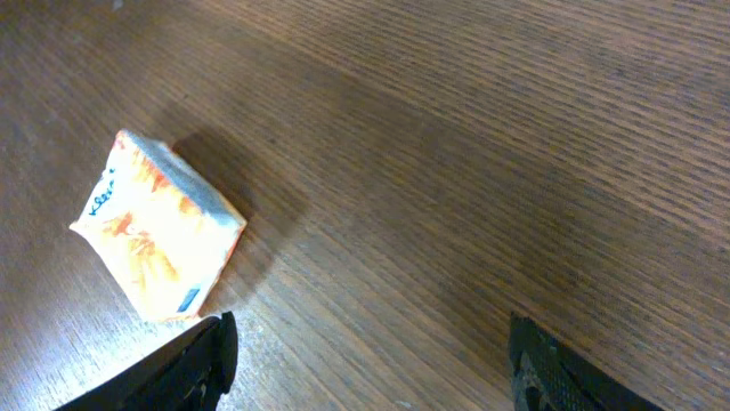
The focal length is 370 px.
1. What distance is the point at [621, 91] from the camera at? In inches, please.
4.4 inches from the camera.
2. What's the camera's distance to the point at [569, 330]? In inches, please.
The camera is 4.1 inches from the point at [569, 330].
3. i need the depth for the point at [608, 391]
In inches, please.
Its depth is about 2.4 inches.
4. Depth-wise, the point at [525, 94] or the point at [274, 311]: which comes first?
The point at [525, 94] sits closer.
